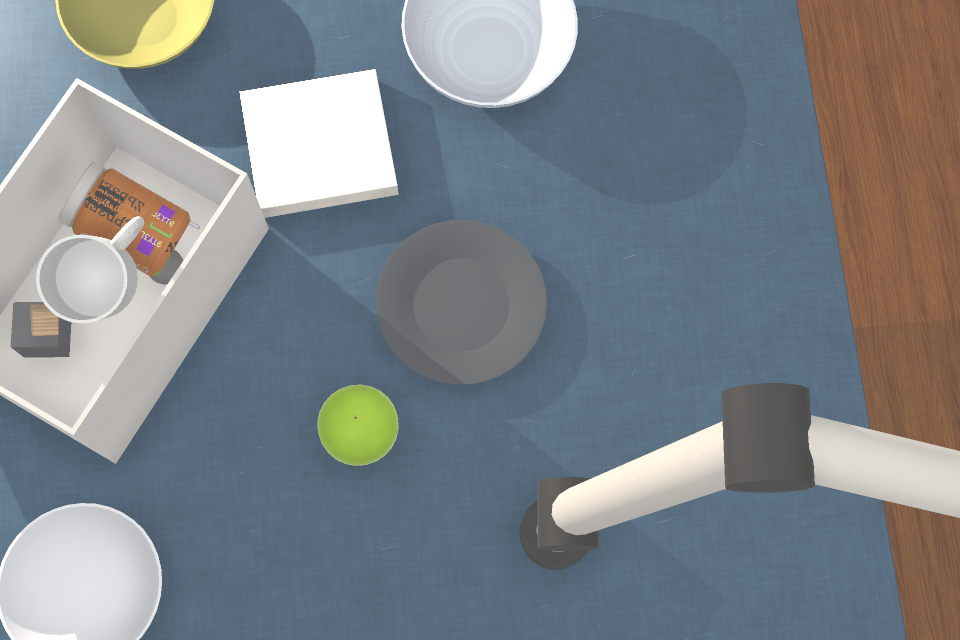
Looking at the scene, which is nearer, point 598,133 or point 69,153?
point 69,153

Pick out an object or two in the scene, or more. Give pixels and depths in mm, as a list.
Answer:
- bowl [80, 577]: 1423 mm
- cube [43, 321]: 1410 mm

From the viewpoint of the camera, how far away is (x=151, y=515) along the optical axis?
144.5 centimetres

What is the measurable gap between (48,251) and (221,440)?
0.287 m

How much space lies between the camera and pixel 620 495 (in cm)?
109.9

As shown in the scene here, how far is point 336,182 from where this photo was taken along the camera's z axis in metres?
1.511

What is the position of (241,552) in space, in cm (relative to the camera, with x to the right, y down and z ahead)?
(-24.6, 24.0, 143.7)

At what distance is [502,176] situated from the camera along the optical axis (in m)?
1.549

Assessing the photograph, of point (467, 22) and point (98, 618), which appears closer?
point (98, 618)

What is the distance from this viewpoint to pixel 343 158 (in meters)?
1.518

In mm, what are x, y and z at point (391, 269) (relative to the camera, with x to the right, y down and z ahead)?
(-95, -54, 1502)

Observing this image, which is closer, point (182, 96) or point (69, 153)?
point (69, 153)

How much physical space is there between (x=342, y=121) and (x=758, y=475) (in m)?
0.803

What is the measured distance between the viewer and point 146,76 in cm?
157.1

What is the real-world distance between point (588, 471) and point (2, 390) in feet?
1.941

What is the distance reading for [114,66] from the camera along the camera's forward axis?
152.2cm

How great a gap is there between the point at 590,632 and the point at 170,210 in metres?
0.607

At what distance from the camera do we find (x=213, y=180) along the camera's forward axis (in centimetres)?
144.1
